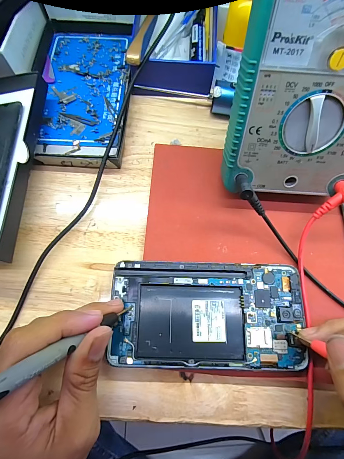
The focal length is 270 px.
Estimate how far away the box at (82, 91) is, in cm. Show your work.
Edge pixels: (91, 33), (77, 166)
Real size across the view ≈ 13.7 cm
Size in pixels = √((91 - 77)² + (166 - 33)²) = 134 px
Depth = focal length · real size / size in pixels = 270 · 13.7 / 134 = 27.6 cm
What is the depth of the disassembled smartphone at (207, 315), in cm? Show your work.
Edge pixels: (106, 351), (308, 356)
Real size across the view ≈ 15.6 cm
Size in pixels = √((308 - 106)² + (356 - 351)²) = 202 px
Depth = focal length · real size / size in pixels = 270 · 15.6 / 202 = 20.9 cm
